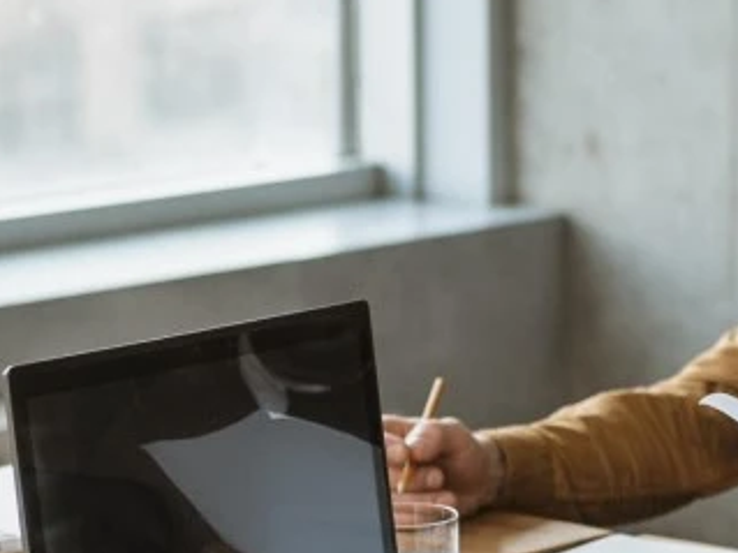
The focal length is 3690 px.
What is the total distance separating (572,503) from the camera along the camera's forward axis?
2807 millimetres

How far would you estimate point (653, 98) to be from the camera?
402cm

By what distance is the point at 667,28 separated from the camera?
3961mm

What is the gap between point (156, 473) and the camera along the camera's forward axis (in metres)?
2.08

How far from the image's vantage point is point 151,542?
2.06 m

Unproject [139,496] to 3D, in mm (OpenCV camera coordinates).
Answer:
(-128, 123, 2064)

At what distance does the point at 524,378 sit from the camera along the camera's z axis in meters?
4.16

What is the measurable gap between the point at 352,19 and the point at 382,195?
0.21m

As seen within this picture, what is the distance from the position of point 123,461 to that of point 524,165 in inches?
86.1

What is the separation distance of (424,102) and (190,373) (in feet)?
7.44

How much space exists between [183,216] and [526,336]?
648mm

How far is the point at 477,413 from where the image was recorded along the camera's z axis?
14.0 ft

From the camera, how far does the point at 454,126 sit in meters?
4.31

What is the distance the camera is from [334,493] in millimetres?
2161

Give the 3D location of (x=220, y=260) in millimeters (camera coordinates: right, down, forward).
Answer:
(-172, -19, 4312)

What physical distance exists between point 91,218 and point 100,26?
28 centimetres

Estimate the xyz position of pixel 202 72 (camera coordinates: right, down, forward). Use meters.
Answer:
(-0.21, -0.26, 4.71)
